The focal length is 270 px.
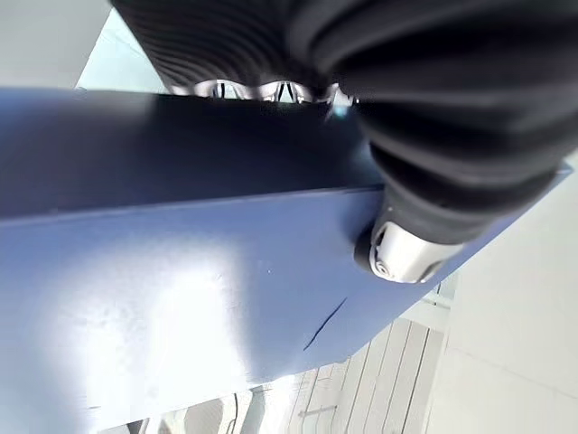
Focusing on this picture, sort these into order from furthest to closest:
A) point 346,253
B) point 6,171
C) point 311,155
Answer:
point 346,253, point 311,155, point 6,171

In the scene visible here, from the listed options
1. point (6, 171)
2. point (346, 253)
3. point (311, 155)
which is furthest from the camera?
point (346, 253)

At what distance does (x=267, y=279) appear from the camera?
0.311 feet

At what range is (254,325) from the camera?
0.417 ft

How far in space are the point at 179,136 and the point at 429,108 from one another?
5.6 cm

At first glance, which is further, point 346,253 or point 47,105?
point 346,253

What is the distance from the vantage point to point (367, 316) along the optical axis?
0.179 metres

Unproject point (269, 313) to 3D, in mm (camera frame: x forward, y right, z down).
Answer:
(121, -13, 39)

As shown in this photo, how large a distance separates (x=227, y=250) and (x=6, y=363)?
3.32 inches

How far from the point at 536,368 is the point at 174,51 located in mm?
1224

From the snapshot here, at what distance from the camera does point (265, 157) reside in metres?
0.070

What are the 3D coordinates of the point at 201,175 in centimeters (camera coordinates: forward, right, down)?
(6.3, -2.2, -1.1)

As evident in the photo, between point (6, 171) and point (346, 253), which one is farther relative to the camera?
point (346, 253)

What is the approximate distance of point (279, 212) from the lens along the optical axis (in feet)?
0.227

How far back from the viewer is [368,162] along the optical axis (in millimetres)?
80

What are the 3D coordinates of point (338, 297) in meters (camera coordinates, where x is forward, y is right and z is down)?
(0.133, 0.020, 0.036)

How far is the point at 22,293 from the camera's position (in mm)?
62

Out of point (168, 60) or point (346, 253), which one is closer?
point (168, 60)

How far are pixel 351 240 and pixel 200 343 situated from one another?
0.086 m

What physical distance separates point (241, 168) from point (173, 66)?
31 millimetres

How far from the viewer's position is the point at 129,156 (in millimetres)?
61

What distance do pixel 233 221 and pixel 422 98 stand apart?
1.81 inches

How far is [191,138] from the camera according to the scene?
6.8 cm
